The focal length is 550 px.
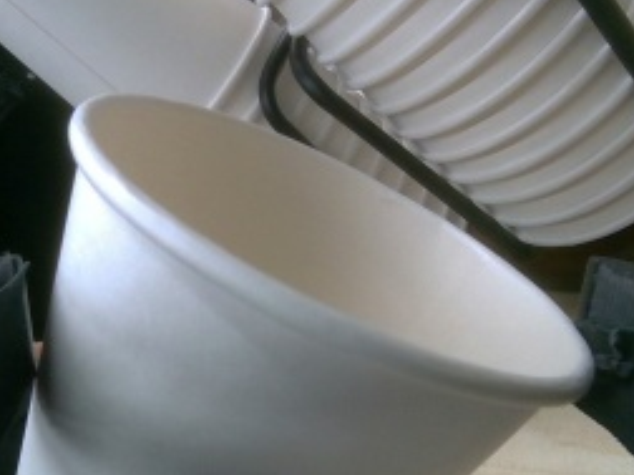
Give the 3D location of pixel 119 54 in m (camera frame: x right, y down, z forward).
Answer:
(-0.070, -0.066, 0.187)

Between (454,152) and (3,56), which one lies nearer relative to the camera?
(454,152)

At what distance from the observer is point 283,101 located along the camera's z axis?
202mm

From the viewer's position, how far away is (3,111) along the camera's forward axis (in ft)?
4.19

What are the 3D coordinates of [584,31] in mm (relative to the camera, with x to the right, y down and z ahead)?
(70, -55, 155)

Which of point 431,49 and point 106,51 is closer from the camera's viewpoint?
point 431,49

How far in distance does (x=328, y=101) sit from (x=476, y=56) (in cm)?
4.8

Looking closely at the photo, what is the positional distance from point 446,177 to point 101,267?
160 mm

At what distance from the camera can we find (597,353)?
3.39 inches

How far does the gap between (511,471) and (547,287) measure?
0.225ft

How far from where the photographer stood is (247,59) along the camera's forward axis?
0.651 feet

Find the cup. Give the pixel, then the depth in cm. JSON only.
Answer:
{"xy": [255, 348], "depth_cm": 5.2}

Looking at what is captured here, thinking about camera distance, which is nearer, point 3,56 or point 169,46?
point 169,46

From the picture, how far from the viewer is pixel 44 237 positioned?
1.30 m

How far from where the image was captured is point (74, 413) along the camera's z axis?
0.07 m

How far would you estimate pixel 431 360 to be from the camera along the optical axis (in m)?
0.05

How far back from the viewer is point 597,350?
0.09 metres
